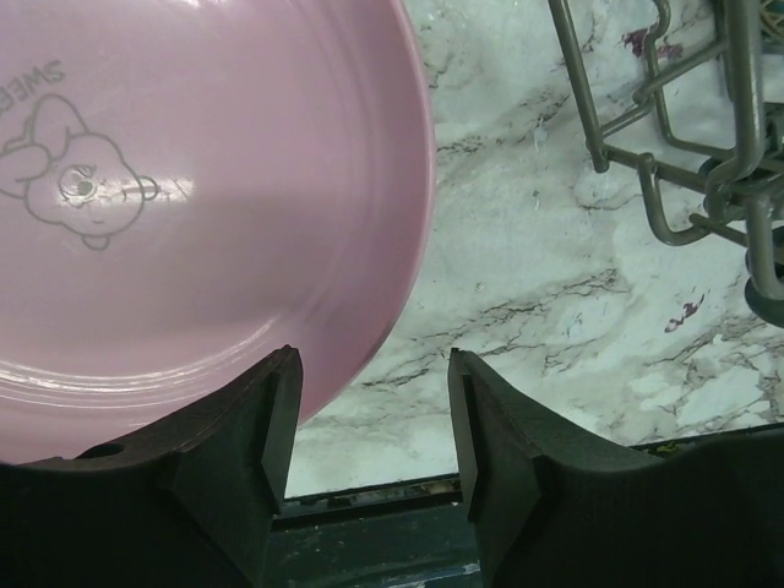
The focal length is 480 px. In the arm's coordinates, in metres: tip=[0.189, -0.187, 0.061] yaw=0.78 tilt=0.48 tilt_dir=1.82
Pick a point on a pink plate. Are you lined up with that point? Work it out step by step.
Pink plate: at (216, 162)
Where the gripper would land: (367, 343)
Error right in the picture: about -0.041 m
Error up in the picture: about 0.057 m
Picture right, in the arm's axes = (cos(yaw), sin(yaw)) = (cos(0.78), sin(0.78)) = (0.711, 0.703)
Picture up, in the arm's axes = (-sin(yaw), cos(yaw)) = (-0.703, 0.711)
Move = error right * picture right + error up * picture up = -0.041 * (0.711, 0.703) + 0.057 * (-0.703, 0.711) = (-0.069, 0.012) m
Target = tip + move = (0.189, -0.187) + (-0.069, 0.012) = (0.120, -0.175) m
Distance to move = sqrt((-0.069)^2 + 0.012^2) = 0.070 m
Lined up (within 0.02 m)? 0.070 >= 0.02, so no
